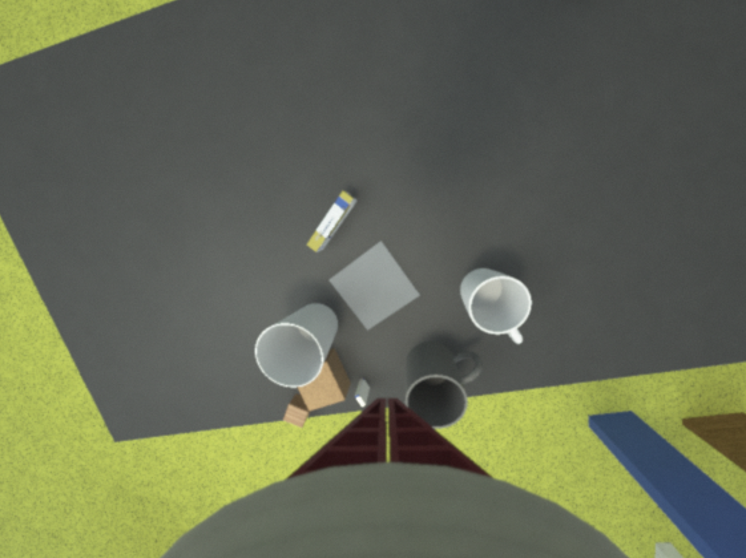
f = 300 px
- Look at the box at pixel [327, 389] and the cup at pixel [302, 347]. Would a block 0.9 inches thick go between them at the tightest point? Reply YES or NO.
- NO
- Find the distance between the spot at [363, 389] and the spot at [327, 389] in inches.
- 2.3 inches
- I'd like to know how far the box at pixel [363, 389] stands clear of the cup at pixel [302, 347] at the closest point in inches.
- 3.2 inches
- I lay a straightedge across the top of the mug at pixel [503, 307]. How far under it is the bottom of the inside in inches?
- 3.6 inches
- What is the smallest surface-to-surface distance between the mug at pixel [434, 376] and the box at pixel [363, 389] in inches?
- 2.8 inches
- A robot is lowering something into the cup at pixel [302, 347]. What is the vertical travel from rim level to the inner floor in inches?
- 4.8 inches
